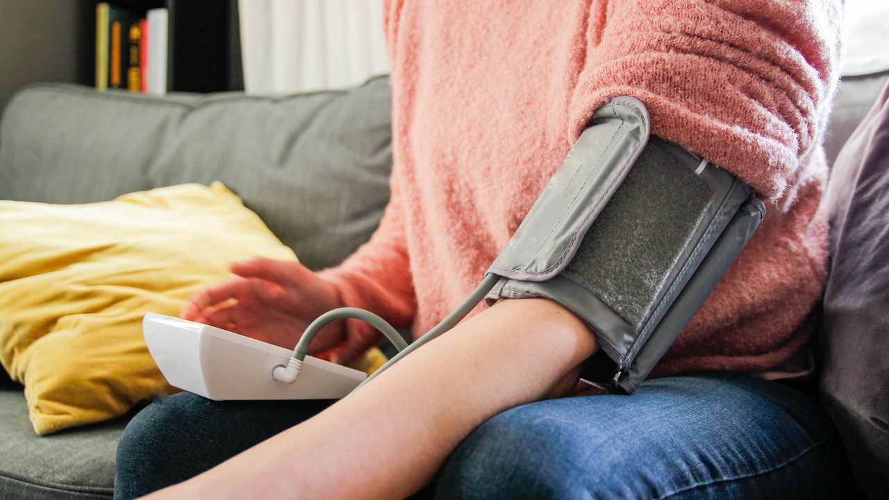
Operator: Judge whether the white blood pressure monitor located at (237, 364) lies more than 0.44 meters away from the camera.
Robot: yep
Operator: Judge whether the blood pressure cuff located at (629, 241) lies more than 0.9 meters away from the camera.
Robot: nope
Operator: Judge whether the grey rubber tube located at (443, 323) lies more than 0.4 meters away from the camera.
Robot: yep
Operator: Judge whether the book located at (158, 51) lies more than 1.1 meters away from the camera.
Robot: yep
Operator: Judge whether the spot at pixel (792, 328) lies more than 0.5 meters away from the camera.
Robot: yep
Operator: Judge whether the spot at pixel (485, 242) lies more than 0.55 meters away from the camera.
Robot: yep
